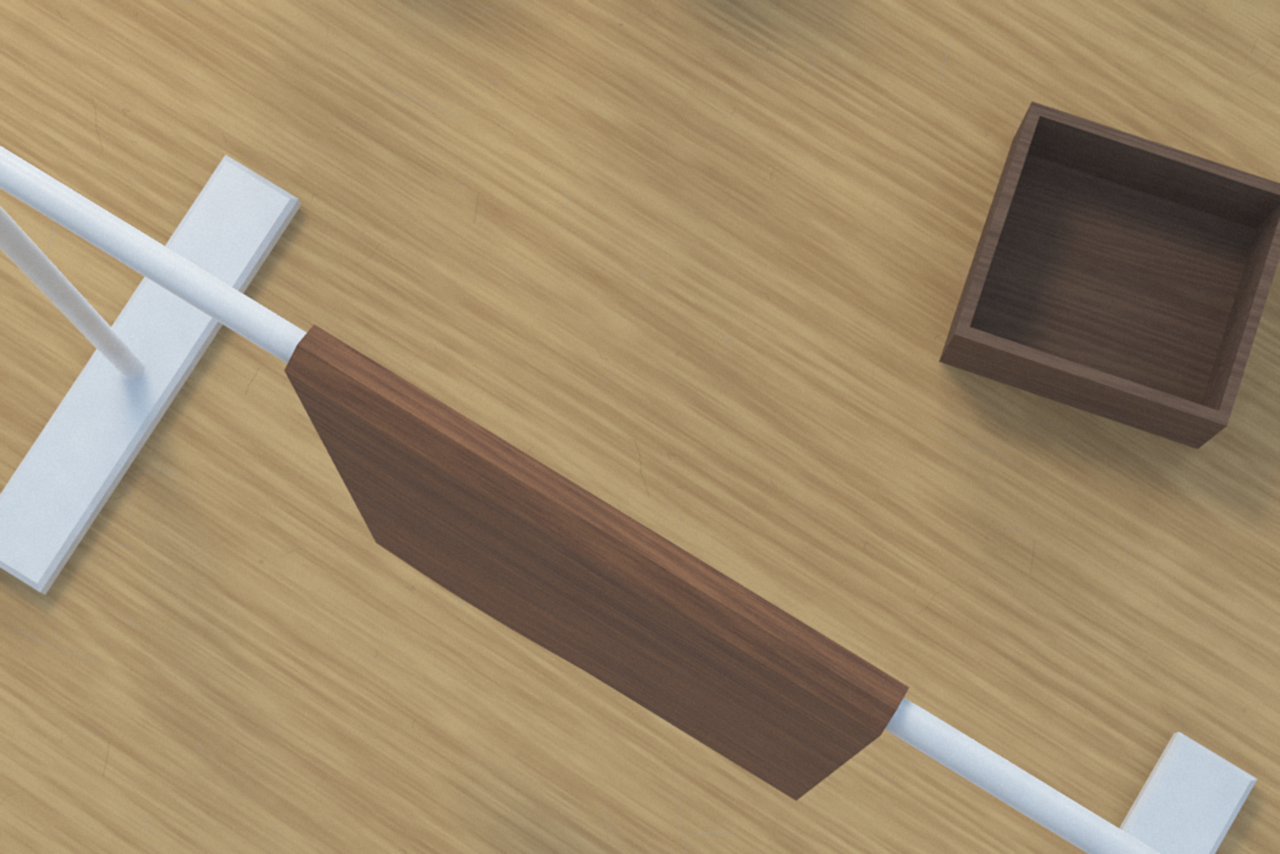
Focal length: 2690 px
Prompt: How far off is the surface at [1009, 267] from the tray @ [1119, 277]?
Response: ~38 mm

Prompt: Estimate the distance that separates the surface at [560, 782] and the surface at [601, 302].
Response: ~166 mm

Prompt: Say the depth of the tray @ [1119, 277].
Response: ~929 mm

Prompt: I'd like the distance from the camera to the surface at [196, 333].
Response: ~916 mm

Prompt: How far from the camera would you say the surface at [601, 302] is?
Response: ~930 mm

Prompt: Distance of the surface at [1009, 267] from the lens?
Response: ~930 mm

Prompt: Camera-to-surface at [560, 782] range?
Response: ~902 mm

Prompt: Give me the depth of the surface at [362, 752].
Response: ~903 mm

